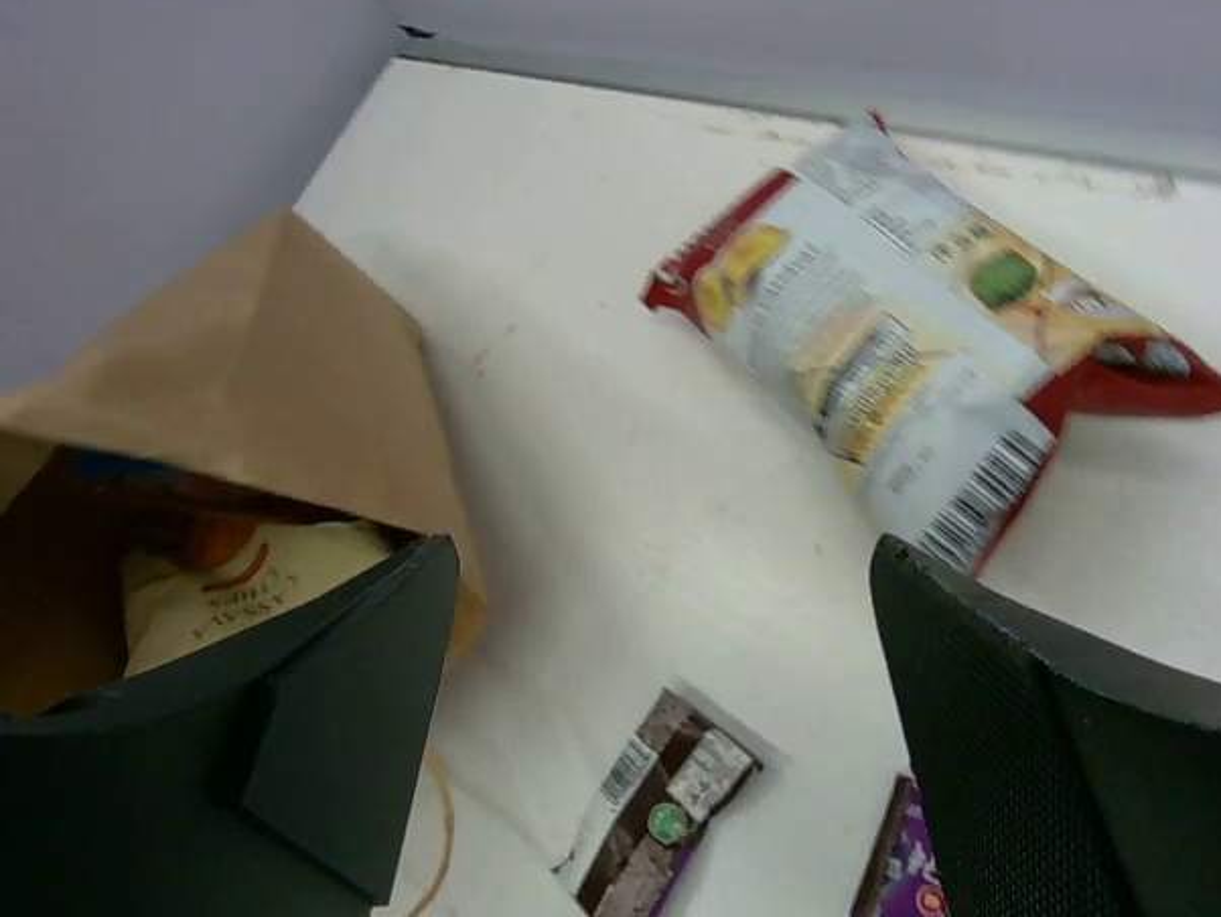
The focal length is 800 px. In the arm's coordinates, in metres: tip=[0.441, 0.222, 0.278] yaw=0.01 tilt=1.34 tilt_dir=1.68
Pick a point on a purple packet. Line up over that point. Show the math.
Purple packet: at (899, 887)
Spot straight below the gripper: (886, 704)
Gap right in the image ≈ -0.001 m
Gap up in the image ≈ -0.075 m
Image right, in the arm's axes = (cos(yaw), sin(yaw)) = (cos(0.01), sin(0.01)) = (1.000, 0.010)
Image up, in the arm's axes = (-sin(yaw), cos(yaw)) = (-0.010, 1.000)
Move = gap right * image right + gap up * image up = -0.001 * (1.000, 0.010) + (-0.075) * (-0.010, 1.000) = (0.000, -0.075) m
Goal = tip + move = (0.441, 0.222) + (0.000, -0.075) = (0.441, 0.147) m
Distance to move = sqrt(0.000^2 + (-0.075)^2) = 0.075 m
Already lined up (within 0.02 m)? 0.075 >= 0.02, so no
